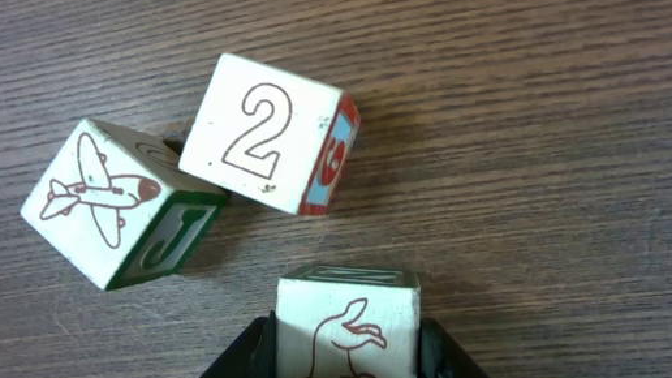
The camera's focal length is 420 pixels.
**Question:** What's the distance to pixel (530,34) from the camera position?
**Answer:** I'd estimate 11 cm.

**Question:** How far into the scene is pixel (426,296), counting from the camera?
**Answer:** The camera is 11 cm from pixel (426,296).

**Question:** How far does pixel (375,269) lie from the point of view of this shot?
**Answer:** Roughly 11 cm.

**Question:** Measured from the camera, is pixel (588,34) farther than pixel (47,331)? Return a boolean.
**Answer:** false

